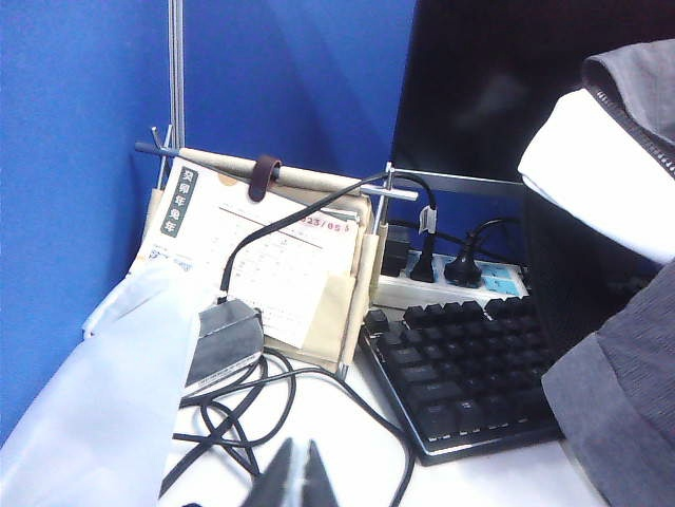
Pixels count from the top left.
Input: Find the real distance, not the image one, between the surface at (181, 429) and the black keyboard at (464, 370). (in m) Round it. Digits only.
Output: 0.21
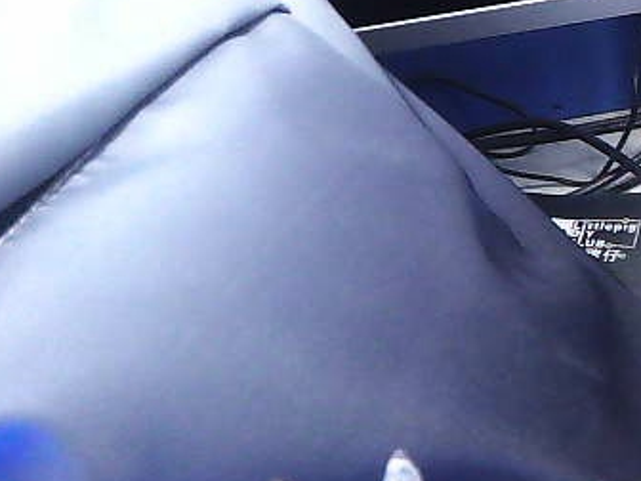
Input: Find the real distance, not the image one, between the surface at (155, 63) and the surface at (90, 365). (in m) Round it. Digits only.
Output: 0.08
